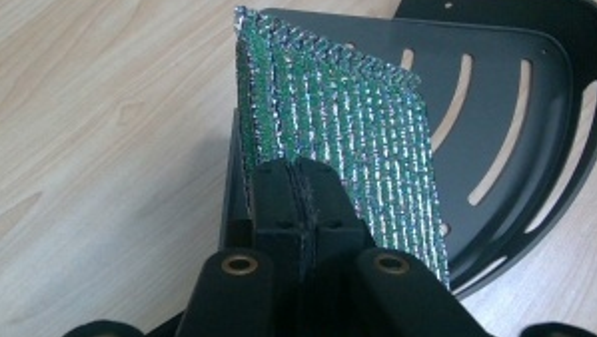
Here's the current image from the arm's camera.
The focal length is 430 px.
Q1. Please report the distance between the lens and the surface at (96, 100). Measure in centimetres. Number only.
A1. 27.4

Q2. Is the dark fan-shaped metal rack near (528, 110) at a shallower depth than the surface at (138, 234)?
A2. no

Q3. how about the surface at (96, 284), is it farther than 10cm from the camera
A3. yes

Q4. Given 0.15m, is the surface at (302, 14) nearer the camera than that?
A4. no

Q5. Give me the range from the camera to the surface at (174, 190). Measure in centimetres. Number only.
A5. 26.0

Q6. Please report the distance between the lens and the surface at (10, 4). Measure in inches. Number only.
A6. 11.5

